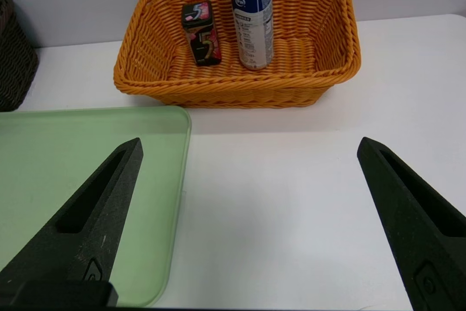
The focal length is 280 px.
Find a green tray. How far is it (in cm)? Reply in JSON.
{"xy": [29, 154], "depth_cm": 42.7}
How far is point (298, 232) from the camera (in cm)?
31.4
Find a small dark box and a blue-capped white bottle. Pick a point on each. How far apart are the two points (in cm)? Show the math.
Small dark box: at (198, 21), depth ≈ 37.0 cm
Blue-capped white bottle: at (246, 19), depth ≈ 34.1 cm
Offset across the image ≈ 6.2 cm
Depth offset = 37.0 - 34.1 = 2.9 cm
Distance = √(offset across the image² + depth offset²) = √(6.2² + 2.9²) = 6.8 cm
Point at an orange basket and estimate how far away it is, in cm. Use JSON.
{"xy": [316, 48], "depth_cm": 41.6}
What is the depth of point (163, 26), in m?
0.447
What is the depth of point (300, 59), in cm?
41.6
